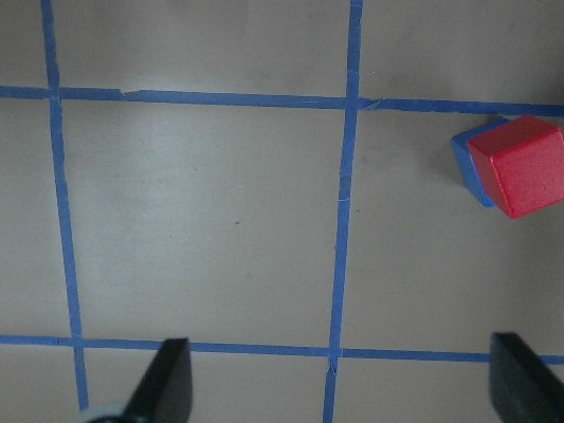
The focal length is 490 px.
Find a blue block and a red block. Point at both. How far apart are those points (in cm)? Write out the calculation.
Blue block: pixel (459, 143), depth ≈ 39.1 cm
Red block: pixel (523, 161), depth ≈ 31.8 cm
Offset in the image plane ≈ 2.3 cm
Depth offset = 39.1 - 31.8 = 7.3 cm
Straight-line distance = √(offset in the image plane² + depth offset²) = √(2.3² + 7.3²) = 7.7 cm
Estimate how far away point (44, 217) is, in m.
0.434
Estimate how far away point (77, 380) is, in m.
0.477
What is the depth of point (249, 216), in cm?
43.3
